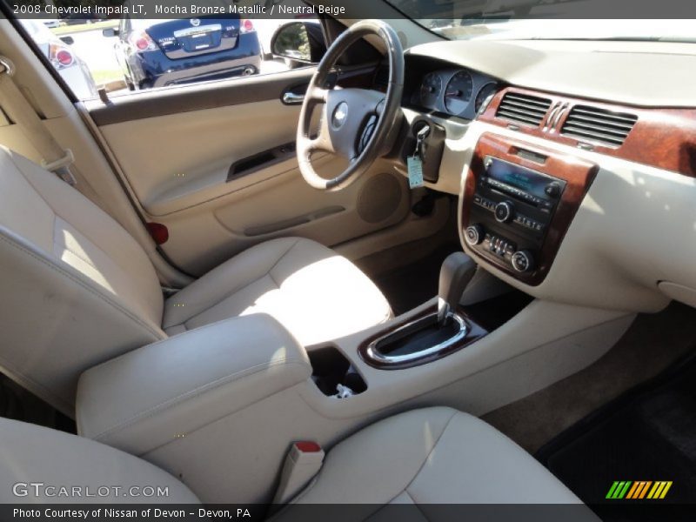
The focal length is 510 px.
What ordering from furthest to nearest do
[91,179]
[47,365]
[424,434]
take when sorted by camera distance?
[91,179]
[424,434]
[47,365]

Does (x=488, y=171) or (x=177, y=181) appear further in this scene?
(x=177, y=181)

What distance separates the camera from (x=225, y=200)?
1.84 meters

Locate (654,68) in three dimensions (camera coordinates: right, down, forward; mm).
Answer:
(639, -401, 1070)

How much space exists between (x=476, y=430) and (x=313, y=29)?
158 centimetres

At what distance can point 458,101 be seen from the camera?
1478 mm

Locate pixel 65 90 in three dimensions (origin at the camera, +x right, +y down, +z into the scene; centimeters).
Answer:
(-88, -53, 160)

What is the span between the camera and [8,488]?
21.9 inches

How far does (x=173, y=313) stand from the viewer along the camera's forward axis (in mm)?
1570

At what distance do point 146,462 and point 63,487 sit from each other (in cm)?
18

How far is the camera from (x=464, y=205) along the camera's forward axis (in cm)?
134

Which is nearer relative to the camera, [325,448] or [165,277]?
[325,448]

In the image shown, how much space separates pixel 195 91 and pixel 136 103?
0.63 ft

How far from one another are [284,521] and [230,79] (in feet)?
4.68

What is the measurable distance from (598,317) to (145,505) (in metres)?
1.14

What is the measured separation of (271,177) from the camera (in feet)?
6.10

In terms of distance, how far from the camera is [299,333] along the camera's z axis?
4.51 ft

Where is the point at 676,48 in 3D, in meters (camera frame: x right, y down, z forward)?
(0.72, -0.47, 1.13)

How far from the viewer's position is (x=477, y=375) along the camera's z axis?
125 cm

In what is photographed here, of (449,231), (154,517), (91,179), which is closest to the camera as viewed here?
(154,517)

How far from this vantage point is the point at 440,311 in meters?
1.36

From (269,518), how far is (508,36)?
1.50 meters

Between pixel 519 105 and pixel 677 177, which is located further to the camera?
pixel 519 105
